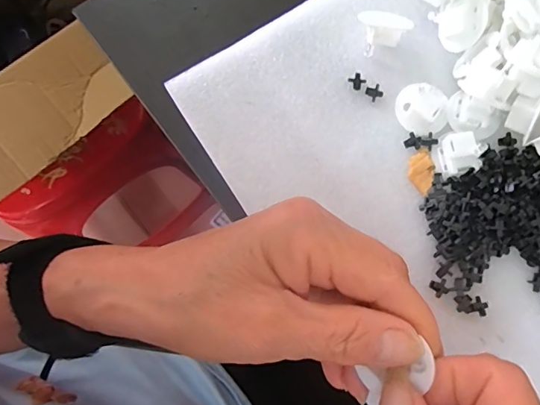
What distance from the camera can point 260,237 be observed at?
6.72 inches

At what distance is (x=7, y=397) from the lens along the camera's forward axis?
26.9 cm

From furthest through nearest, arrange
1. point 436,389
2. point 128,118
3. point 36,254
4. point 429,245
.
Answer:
point 128,118 → point 429,245 → point 36,254 → point 436,389

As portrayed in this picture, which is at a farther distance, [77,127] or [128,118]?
[128,118]

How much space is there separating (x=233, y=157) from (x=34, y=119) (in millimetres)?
315

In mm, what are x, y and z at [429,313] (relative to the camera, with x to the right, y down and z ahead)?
(63, 44, 176)

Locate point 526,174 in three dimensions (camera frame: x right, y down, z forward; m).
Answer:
(0.147, -0.016, 0.248)

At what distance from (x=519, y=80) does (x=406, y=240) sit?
109 mm

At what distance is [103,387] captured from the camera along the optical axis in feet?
1.07

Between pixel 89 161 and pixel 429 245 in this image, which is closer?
pixel 429 245

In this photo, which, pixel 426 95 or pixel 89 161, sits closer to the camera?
pixel 426 95

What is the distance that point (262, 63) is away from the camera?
0.932ft

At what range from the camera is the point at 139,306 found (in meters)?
0.18

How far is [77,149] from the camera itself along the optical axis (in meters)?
0.63

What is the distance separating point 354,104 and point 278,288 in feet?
0.49

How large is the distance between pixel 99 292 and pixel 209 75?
15.1 centimetres

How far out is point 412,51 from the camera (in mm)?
278

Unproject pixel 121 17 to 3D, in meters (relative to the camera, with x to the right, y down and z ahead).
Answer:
(-0.099, -0.125, 0.314)

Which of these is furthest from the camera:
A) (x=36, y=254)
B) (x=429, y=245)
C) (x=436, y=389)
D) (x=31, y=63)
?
(x=31, y=63)

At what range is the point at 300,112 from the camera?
0.28 meters

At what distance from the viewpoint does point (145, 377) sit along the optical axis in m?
0.34

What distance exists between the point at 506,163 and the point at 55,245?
240 mm

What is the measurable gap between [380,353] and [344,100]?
0.16 metres
